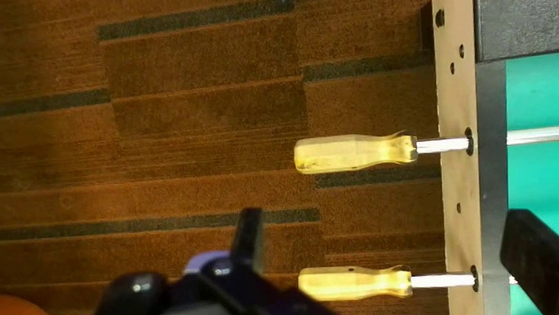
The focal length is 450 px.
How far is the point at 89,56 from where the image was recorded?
51.33 inches

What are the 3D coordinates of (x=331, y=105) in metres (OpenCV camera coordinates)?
(0.143, -0.141, 1.216)

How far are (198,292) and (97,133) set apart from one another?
1.336 metres

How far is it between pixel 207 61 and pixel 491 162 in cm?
95.9

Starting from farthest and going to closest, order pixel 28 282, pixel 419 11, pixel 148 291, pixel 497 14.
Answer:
1. pixel 28 282
2. pixel 419 11
3. pixel 497 14
4. pixel 148 291

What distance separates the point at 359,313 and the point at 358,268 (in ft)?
2.830

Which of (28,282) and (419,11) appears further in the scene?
(28,282)

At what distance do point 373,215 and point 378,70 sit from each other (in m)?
0.393

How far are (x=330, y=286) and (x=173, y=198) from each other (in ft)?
3.041

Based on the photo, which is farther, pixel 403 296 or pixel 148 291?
pixel 403 296

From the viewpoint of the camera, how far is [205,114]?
4.166 ft

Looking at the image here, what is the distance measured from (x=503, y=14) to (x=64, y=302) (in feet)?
5.023

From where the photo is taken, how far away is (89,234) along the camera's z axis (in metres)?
1.409

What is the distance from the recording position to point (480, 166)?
0.420 metres

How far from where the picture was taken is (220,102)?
125.7 centimetres

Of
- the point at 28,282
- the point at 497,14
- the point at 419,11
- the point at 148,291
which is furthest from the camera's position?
the point at 28,282

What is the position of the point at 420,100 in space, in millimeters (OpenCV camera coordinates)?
(374, -150, 1173)

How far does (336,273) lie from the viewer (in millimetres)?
483

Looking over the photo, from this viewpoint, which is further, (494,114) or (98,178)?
(98,178)

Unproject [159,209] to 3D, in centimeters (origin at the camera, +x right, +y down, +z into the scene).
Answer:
(-35.5, 15.5, 134.0)

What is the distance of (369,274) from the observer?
18.74 inches

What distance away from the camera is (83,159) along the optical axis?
1365 mm

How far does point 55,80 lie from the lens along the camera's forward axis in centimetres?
133.7
